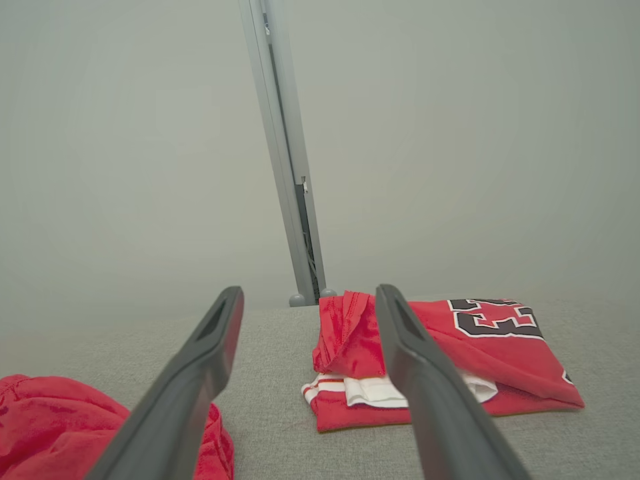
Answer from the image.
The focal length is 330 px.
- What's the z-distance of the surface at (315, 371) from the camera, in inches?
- About 12.6 inches
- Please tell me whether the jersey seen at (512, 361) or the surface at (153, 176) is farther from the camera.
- The surface at (153, 176)
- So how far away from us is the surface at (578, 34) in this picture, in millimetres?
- About 553 millimetres
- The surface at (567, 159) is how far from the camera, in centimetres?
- About 62.7 centimetres
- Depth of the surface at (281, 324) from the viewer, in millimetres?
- About 417 millimetres
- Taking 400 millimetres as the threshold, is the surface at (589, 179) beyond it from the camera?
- Yep
